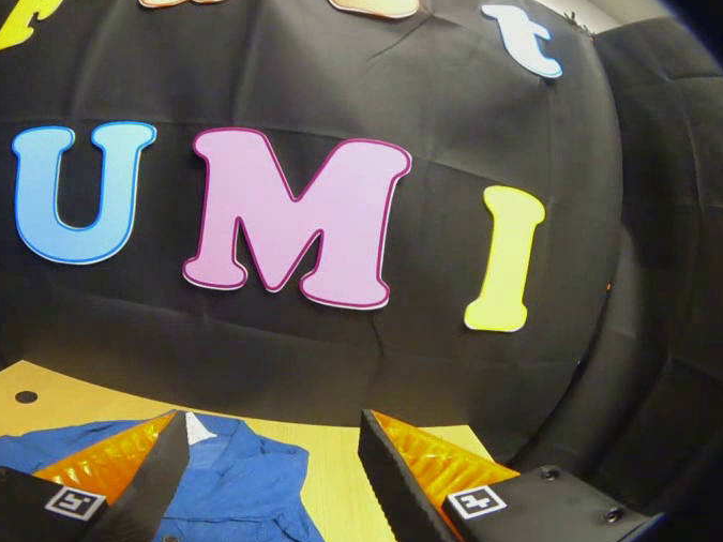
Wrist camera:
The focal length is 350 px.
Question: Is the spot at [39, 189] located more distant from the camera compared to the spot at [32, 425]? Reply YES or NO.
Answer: YES

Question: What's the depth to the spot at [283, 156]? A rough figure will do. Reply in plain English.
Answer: About 55 cm.

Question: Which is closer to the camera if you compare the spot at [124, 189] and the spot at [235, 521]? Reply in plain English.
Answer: Should be the spot at [235, 521].

